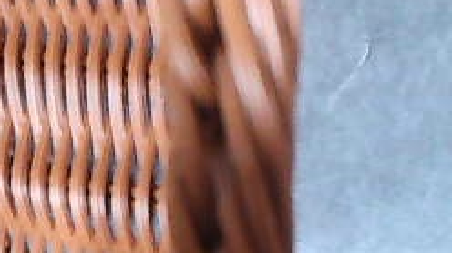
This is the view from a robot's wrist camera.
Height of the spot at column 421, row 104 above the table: 0.0 centimetres
